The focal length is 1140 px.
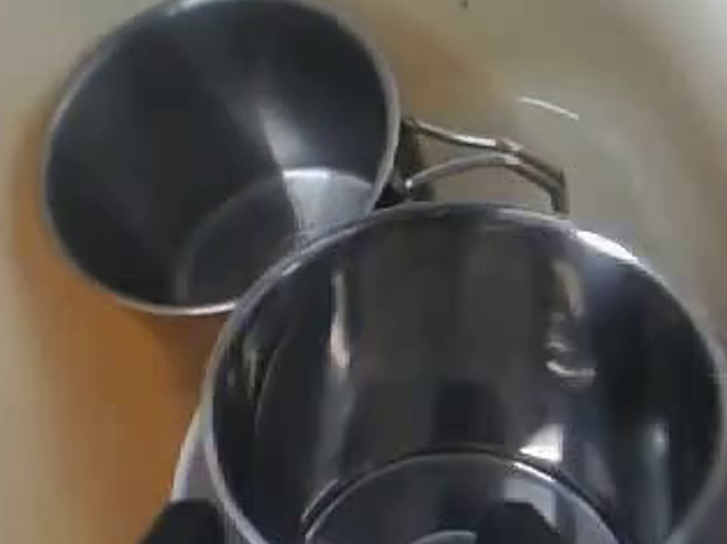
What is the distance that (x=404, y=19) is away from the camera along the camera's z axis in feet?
0.999

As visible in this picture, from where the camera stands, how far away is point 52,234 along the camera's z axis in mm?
256

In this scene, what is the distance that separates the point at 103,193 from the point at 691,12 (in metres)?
0.144

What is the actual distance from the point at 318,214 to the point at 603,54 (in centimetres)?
8.9

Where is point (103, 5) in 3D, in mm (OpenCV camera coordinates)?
(-63, -64, 273)

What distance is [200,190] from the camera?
317mm

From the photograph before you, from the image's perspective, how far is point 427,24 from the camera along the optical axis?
30.6 cm

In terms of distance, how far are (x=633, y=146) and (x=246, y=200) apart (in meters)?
0.109

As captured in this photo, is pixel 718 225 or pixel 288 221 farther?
pixel 288 221

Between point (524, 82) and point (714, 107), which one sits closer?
point (714, 107)

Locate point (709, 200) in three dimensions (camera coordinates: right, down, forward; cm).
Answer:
(8.6, -1.8, 28.6)

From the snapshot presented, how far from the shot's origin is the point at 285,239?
12.73 inches

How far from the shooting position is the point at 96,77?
10.90 inches

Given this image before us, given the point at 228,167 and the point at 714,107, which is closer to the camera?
the point at 714,107

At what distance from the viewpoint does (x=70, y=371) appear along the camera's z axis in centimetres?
26.0

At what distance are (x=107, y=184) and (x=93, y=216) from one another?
1.1 cm

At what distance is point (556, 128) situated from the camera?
32.5 cm

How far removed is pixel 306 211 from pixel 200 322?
0.277 feet

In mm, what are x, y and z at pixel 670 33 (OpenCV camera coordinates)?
(70, -54, 263)

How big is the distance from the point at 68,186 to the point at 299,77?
6.7 cm

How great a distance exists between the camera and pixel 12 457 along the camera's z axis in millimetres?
223
